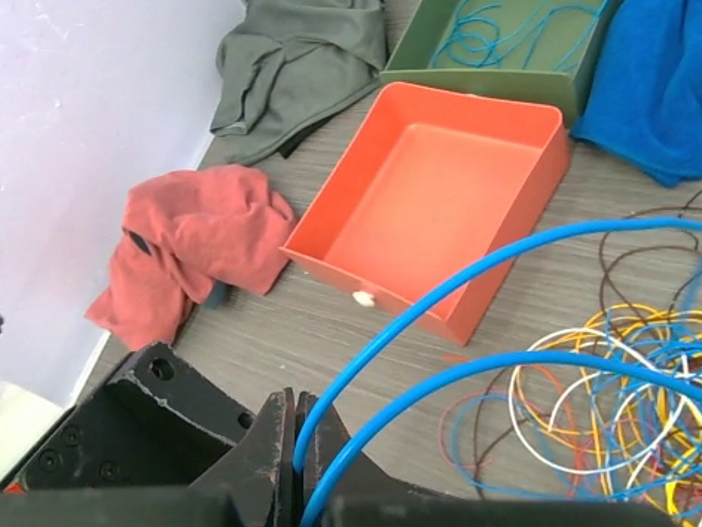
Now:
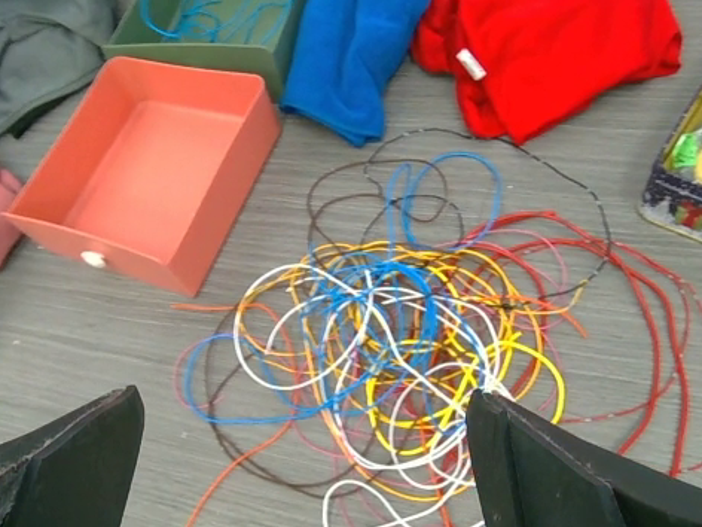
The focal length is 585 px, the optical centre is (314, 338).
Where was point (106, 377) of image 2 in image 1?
[367, 417]
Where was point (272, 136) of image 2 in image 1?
[561, 170]
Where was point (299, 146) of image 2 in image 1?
[591, 181]
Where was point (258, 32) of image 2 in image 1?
[545, 42]
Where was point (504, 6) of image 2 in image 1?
out of view
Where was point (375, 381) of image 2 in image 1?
[679, 481]
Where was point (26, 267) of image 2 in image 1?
[292, 291]
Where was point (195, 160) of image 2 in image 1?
[468, 191]
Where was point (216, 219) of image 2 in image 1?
[495, 267]
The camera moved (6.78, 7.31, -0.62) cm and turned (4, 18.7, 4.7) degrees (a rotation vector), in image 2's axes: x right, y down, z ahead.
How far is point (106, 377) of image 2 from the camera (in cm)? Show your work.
In image 1: (367, 417)
Lens distortion: small
Corrected for the turn = (367, 417) rotated by (-4, -18.7, -4.7) degrees = (181, 465)
Disparity in y = 465 - 377 = 88 px
Pixels from centre = 465 - 338 = 127 px
Depth = (focal length * move down - pixels from centre * move ahead) / disparity = (585 * 7.31 - 127 * (-0.62)) / 88 = (4276.35 - (-78.74)) / 88 = 4355.09 / 88 = 49.5 cm
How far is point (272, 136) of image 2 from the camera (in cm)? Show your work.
In image 1: (561, 170)
Lens distortion: small
Corrected for the turn = (561, 170) rotated by (-4, -18.7, -4.7) degrees = (343, 214)
Disparity in y = 214 - 136 = 78 px
Pixels from centre = 214 - 338 = -124 px
Depth = (focal length * move down - pixels from centre * move ahead) / disparity = (585 * 7.31 - (-124) * (-0.62)) / 78 = (4276.35 - 76.88) / 78 = 4199.47 / 78 = 53.8 cm
